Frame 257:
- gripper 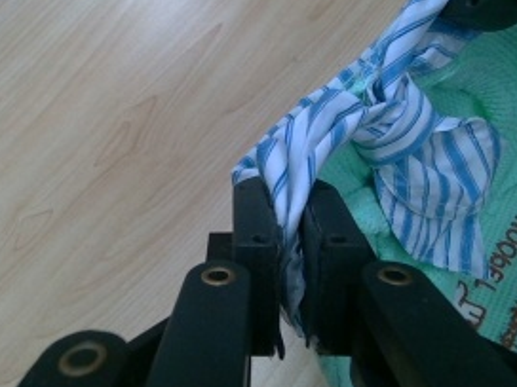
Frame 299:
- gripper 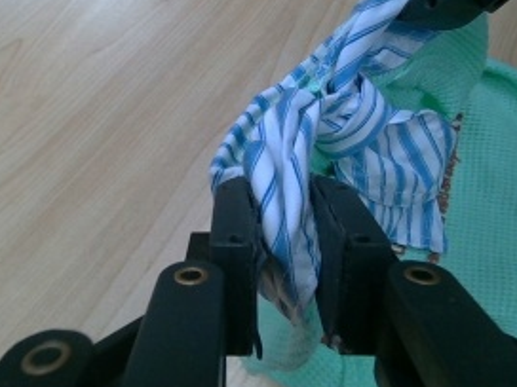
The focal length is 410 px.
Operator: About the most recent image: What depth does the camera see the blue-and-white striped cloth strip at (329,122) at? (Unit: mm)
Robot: 102mm
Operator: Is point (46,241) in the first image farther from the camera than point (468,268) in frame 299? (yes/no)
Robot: Yes
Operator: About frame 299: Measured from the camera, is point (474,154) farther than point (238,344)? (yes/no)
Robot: Yes
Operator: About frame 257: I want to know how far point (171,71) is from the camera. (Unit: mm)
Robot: 280mm
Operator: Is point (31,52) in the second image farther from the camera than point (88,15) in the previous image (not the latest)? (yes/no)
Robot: No
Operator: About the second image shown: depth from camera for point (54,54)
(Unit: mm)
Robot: 246mm
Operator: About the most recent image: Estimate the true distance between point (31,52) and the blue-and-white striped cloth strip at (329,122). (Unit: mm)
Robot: 227mm
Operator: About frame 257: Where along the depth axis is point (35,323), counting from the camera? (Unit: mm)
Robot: 224mm
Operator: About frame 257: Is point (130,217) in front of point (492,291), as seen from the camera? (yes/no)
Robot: No
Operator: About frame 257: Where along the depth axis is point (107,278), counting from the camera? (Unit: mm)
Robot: 230mm
